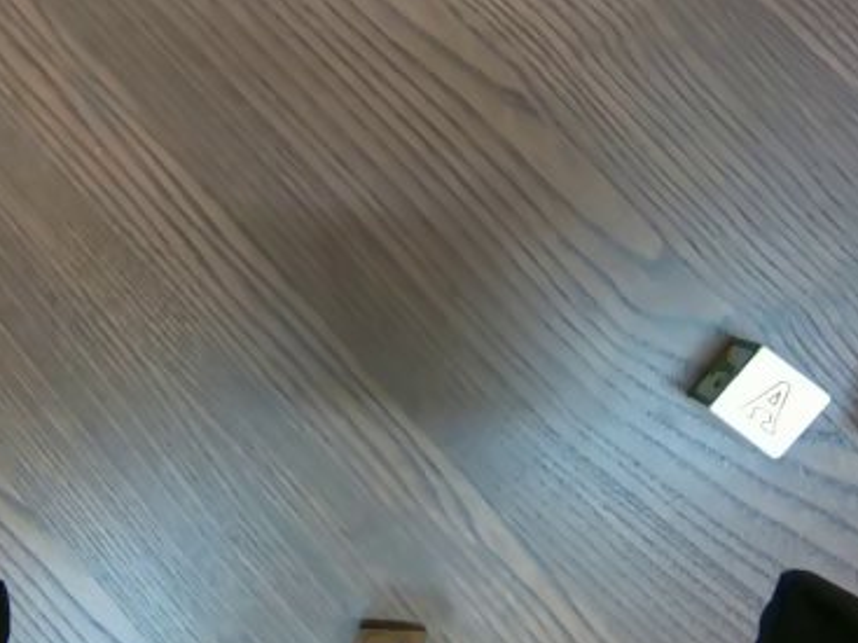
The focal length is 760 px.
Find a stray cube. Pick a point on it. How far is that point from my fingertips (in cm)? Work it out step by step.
Where the fingertips would meet: pixel (345, 614), depth: about 9.5 cm
Stray cube: pixel (758, 393), depth: about 27.1 cm
Ahead = object depth - fingertip depth = 27.1 - 9.5 = 17.6 cm
Right of the fingertips: about 14.6 cm
Down from the fingertips: about -1.6 cm
Total distance = sqrt(ahead^2 + right^2 + down^2) = sqrt(17.6^2 + 14.6^2 + (-1.6)^2) = 22.9 cm
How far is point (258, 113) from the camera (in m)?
0.322
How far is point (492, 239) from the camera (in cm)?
31.2
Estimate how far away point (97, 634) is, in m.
0.354
